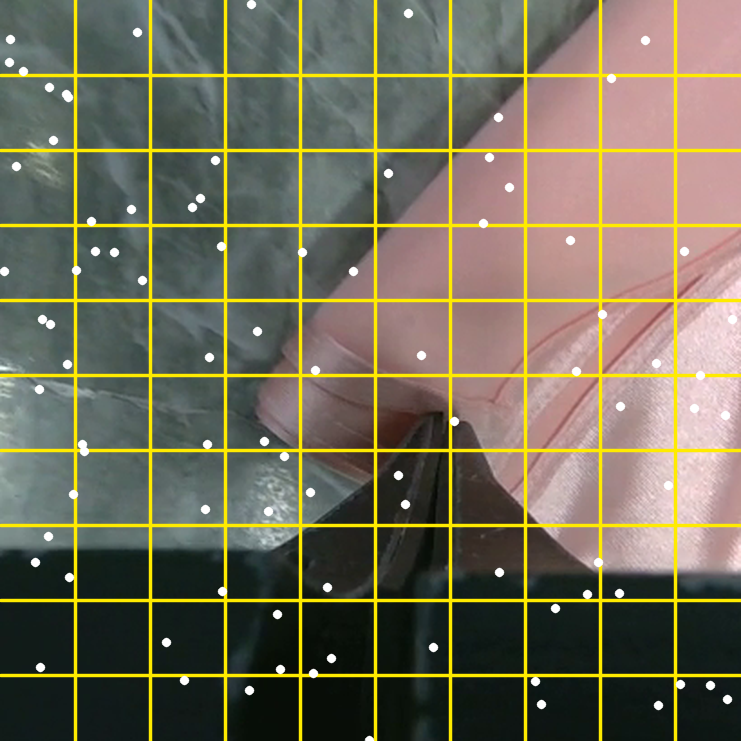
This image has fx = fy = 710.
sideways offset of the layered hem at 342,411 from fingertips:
left by 0.9 inches
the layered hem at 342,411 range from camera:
5.8 inches
